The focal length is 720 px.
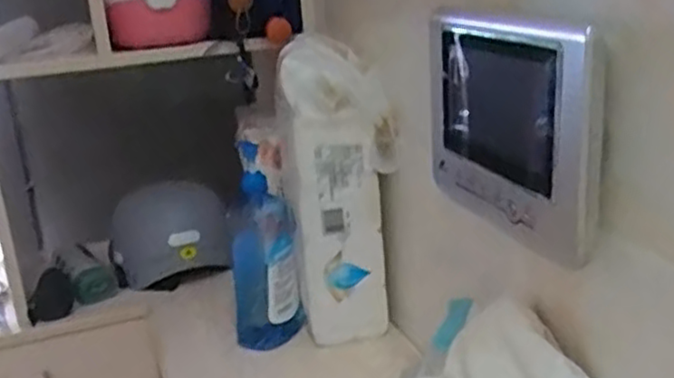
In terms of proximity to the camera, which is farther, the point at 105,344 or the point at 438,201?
the point at 105,344

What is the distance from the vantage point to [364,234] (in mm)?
945

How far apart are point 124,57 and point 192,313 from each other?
1.360 ft

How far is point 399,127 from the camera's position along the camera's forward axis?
90.1 centimetres

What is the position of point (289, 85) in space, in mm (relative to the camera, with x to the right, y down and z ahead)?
(-58, -126, 869)

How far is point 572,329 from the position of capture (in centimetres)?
60.0

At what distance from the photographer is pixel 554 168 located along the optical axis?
1.715ft

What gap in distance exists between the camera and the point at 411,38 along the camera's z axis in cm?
86.0

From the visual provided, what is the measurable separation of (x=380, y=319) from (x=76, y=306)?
50.2 centimetres

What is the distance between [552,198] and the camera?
21.13 inches

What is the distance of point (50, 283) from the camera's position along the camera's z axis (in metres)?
1.198

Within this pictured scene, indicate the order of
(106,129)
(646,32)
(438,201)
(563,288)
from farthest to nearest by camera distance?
(106,129)
(438,201)
(563,288)
(646,32)

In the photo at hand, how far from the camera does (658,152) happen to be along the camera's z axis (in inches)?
20.13

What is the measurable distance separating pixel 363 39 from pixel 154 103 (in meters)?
0.617

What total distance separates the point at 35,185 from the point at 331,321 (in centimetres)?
86.0

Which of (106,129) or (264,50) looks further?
(106,129)

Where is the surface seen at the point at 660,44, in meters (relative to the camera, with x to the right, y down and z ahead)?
(0.221, -0.099, 0.488)

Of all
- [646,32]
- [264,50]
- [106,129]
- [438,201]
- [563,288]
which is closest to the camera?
[646,32]

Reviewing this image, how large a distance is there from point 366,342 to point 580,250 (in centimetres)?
50.3

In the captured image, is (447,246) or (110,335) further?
(110,335)

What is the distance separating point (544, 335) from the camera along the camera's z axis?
625mm

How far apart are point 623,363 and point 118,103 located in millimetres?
1111

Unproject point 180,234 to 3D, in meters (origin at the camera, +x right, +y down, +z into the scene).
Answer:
(-0.260, 0.076, 1.193)
